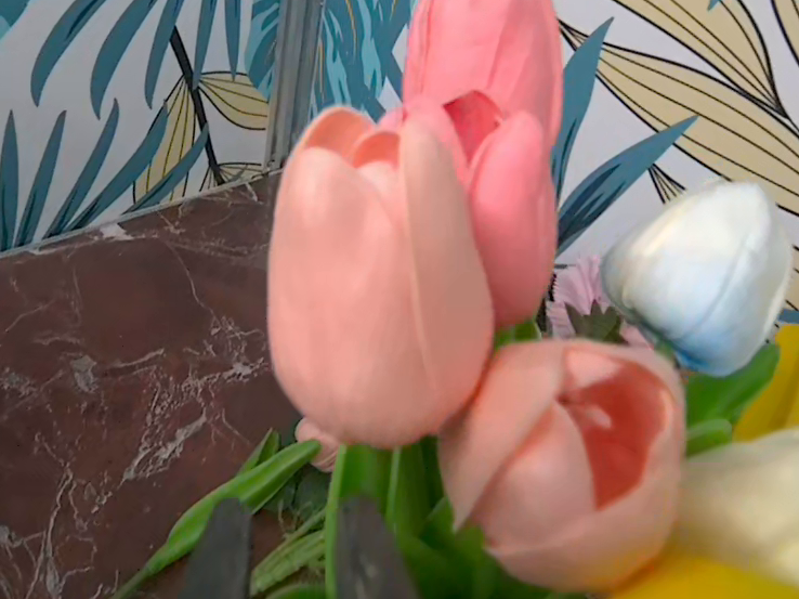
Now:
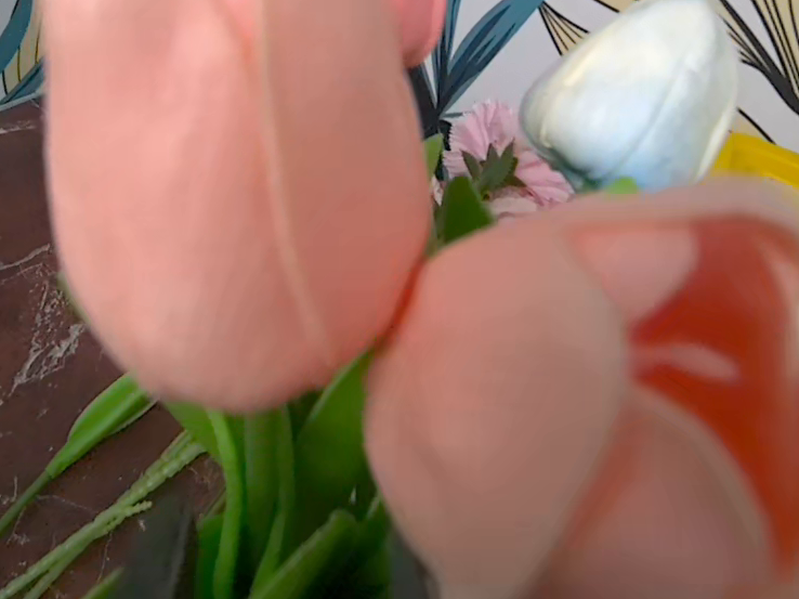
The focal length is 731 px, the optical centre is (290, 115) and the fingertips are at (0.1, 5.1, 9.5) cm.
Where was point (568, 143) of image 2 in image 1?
[648, 306]
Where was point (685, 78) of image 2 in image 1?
[747, 257]
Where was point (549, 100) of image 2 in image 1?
[629, 266]
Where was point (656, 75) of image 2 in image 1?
[723, 253]
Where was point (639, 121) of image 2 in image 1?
[710, 292]
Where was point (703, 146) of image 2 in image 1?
[763, 318]
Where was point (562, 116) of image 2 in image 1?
[642, 282]
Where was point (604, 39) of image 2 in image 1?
[678, 214]
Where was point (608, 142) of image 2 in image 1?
[685, 308]
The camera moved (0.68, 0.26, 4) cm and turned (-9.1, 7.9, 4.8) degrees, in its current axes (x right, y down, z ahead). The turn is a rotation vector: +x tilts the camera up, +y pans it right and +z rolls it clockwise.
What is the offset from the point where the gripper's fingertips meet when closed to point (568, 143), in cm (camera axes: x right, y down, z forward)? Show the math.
Match in image 1: (648, 306)
Lens distortion: small
Corrected for the turn = (648, 306) rotated by (9.1, -7.9, -4.8) degrees = (532, 155)
Shift in x = 532 - 568 = -36 px
Pixels from centre = 532 - 290 = 242 px
Depth = (focal length * move right - pixels from centre * move ahead) / shift = (731 * 0.68 - 242 * 4) / (-36) = (497.08 - 968) / (-36) = -470.92 / (-36) = 13.1 cm
Right of the camera = (x - centre x) * depth / focal length = (568 - 290) * 13.1 / 731 = 5.0 cm
Down from the camera = (y - centre y) * depth / focal length = (143 - 115) * 13.1 / 731 = 0.5 cm
From the fingertips = (right, down, depth) - fingertips = (5.0, 0.5, 13.1) - (0.1, 5.1, 9.5) = (4.9, -4.6, 3.6) cm
Would the fingertips close on that exact spot? no
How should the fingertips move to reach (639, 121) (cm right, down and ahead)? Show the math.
Match in image 1: (710, 292)
Lens distortion: small
Corrected for the turn = (710, 292) rotated by (9.1, -7.9, -4.8) degrees = (585, 137)
Shift in x = 585 - 639 = -54 px
Pixels from centre = 585 - 290 = 295 px
Depth = (focal length * move right - pixels from centre * move ahead) / shift = (731 * 0.68 - 295 * 4) / (-54) = (497.08 - 1180) / (-54) = -682.92 / (-54) = 12.6 cm
Right of the camera = (x - centre x) * depth / focal length = (639 - 290) * 12.6 / 731 = 6.0 cm
Down from the camera = (y - centre y) * depth / focal length = (121 - 115) * 12.6 / 731 = 0.1 cm
From the fingertips = (right, down, depth) - fingertips = (6.0, 0.1, 12.6) - (0.1, 5.1, 9.5) = (5.9, -5.0, 3.1) cm
Would the fingertips close on that exact spot? no
